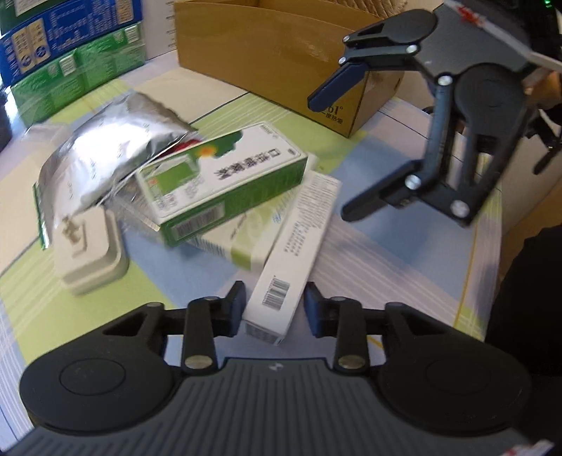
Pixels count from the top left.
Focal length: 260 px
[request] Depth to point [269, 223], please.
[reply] I'd say 185 mm.
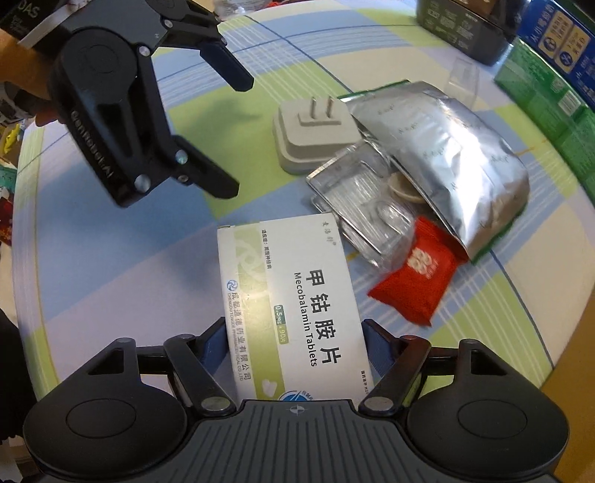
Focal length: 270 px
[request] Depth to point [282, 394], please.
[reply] I'd say 112 mm.
